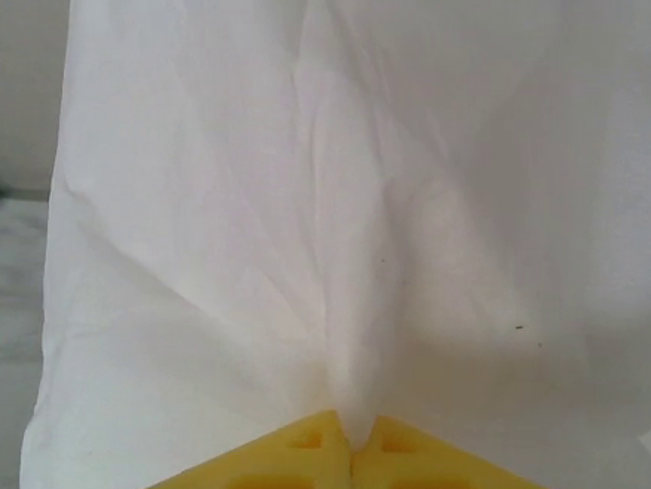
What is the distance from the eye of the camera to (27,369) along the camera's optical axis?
65.3 cm

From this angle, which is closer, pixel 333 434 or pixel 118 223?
pixel 333 434

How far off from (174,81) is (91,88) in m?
0.025

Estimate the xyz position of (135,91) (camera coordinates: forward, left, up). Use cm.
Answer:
(12.4, 4.0, 3.2)

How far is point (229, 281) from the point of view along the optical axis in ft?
0.357

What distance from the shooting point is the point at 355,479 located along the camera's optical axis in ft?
0.231

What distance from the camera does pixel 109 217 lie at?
4.89 inches

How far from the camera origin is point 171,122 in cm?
11.8

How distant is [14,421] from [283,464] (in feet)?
2.105

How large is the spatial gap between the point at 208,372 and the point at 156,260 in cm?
2.5

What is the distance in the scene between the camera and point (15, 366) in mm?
660

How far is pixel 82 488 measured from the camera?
4.64 inches

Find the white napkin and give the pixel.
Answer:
[363, 155]

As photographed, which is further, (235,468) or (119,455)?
(119,455)

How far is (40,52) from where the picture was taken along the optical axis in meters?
0.636

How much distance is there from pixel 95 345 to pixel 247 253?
1.56 inches

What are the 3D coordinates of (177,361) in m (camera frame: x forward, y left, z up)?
(0.112, 0.028, -0.022)
